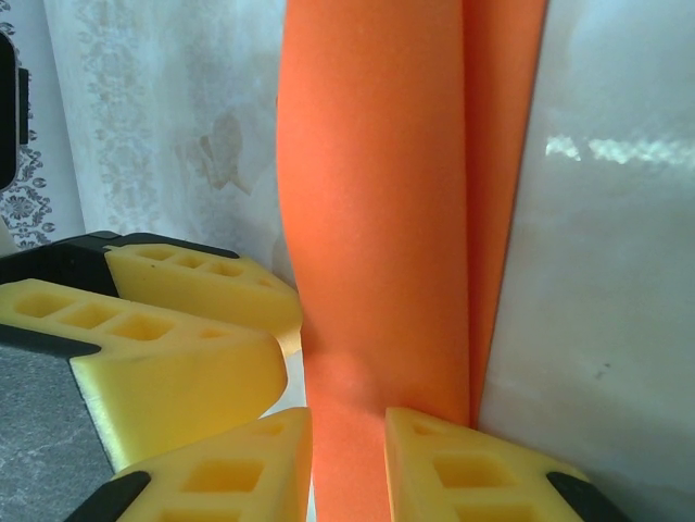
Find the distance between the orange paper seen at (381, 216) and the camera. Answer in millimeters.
~79 mm

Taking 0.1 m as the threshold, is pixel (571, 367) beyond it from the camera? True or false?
false

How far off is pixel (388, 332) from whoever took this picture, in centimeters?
~8.5 cm

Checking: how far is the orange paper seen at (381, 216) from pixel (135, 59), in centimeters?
~21.5 cm

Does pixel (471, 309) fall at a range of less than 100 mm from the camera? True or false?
true

